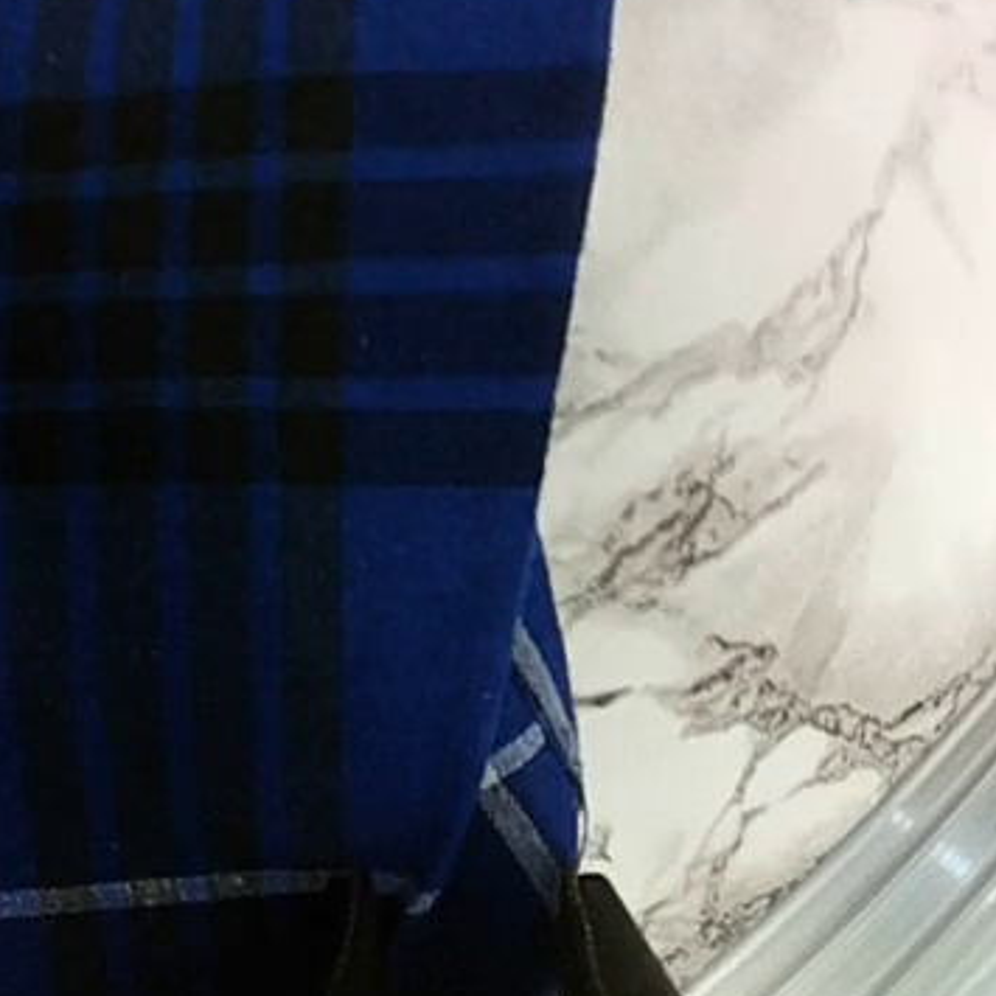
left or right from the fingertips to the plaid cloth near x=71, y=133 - left
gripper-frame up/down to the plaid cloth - up 8cm
